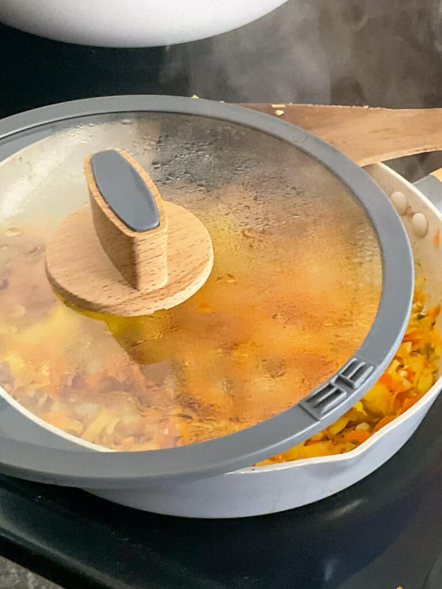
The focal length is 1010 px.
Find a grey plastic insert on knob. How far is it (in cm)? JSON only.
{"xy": [125, 191], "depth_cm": 47.5}
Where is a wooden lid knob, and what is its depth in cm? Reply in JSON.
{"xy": [127, 244], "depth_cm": 46.3}
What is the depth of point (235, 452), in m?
0.420
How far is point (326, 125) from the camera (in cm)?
61.8
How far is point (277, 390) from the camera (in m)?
0.451
